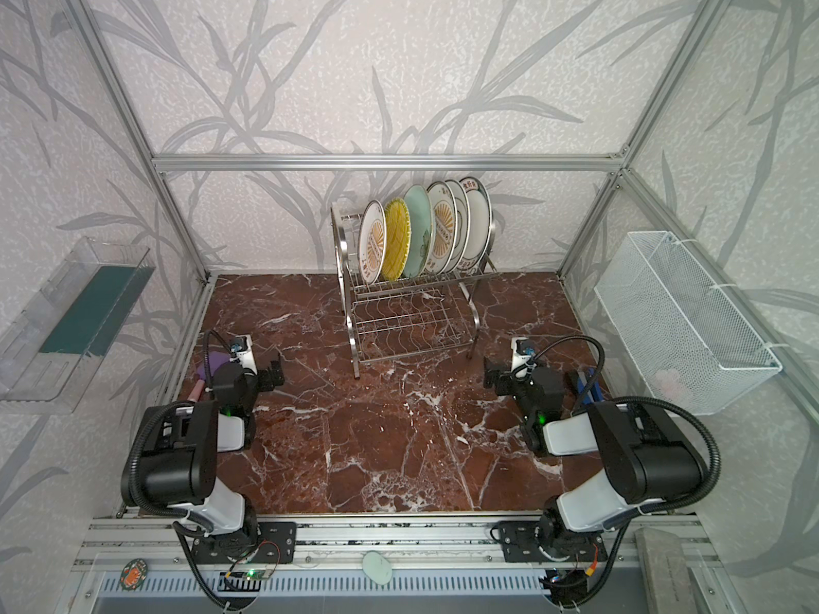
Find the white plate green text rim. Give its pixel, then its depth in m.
(480, 232), 0.795 m
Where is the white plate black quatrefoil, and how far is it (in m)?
(458, 190), 0.753 m
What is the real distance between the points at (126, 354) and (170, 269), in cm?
29.4
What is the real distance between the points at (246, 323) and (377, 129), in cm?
64.7
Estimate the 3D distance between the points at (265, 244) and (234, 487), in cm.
70.2
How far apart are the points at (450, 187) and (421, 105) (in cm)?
27.9
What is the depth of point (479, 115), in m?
0.90
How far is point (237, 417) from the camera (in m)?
0.69
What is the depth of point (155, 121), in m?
0.90
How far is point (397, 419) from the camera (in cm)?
92.3
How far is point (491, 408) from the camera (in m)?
0.94
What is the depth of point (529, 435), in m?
0.73
